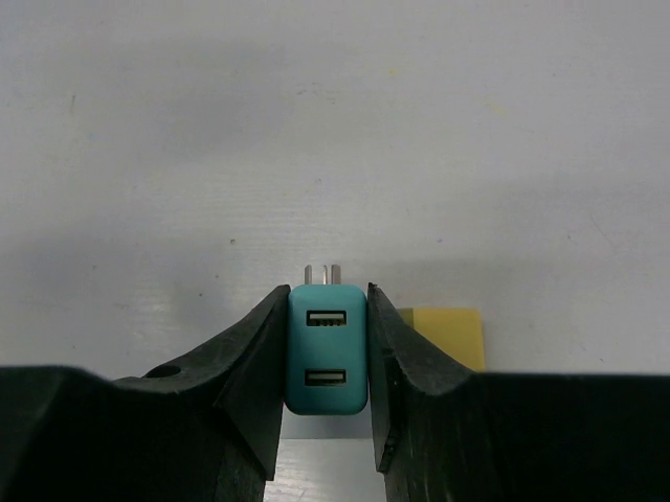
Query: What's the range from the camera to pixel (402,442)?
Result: about 6.6 centimetres
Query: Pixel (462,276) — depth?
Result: about 21.7 centimetres
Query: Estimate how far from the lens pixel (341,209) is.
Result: about 23.0 centimetres
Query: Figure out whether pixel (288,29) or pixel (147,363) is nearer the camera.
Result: pixel (147,363)
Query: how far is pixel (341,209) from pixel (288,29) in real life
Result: about 12.7 centimetres
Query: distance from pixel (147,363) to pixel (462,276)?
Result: about 17.4 centimetres
